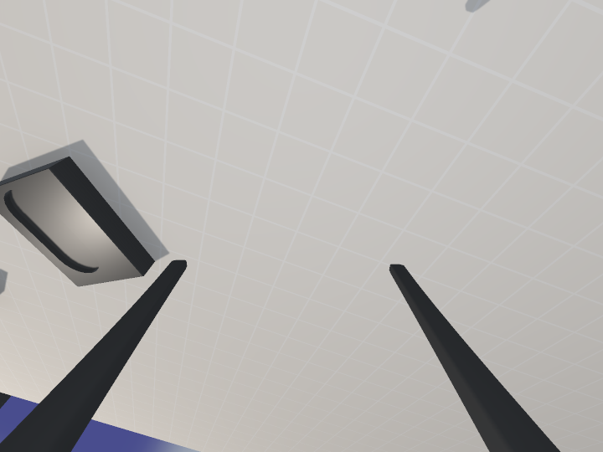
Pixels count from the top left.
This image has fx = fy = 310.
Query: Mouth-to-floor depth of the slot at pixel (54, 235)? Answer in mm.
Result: 5
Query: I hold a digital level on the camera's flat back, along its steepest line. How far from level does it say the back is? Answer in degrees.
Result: 38
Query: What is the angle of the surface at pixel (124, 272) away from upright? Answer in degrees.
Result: 90
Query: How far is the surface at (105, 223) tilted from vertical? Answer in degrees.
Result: 0
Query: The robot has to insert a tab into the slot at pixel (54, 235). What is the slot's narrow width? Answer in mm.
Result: 39
